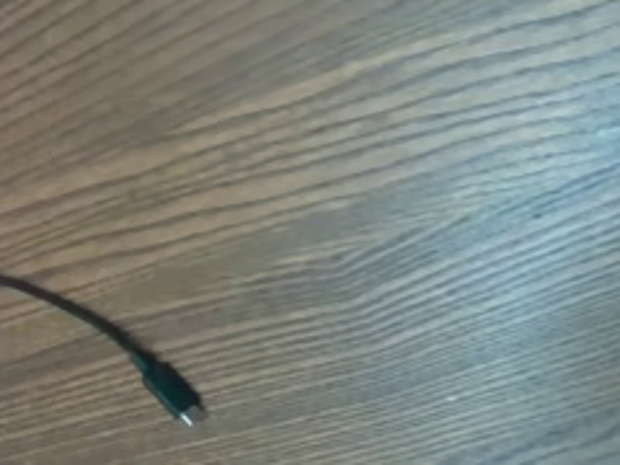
How far from the camera would you say the spot at pixel <76, 375> is (cm)? 39.7 centimetres.
From the camera, how far is the spot at pixel <91, 401> (cm)? 39.5 centimetres.
Please report the distance between the lens and the spot at pixel <269, 9>. Give it in cm. 35.9 centimetres.
What's the range from the camera to the spot at pixel <430, 133> (cm)? 33.3 centimetres.
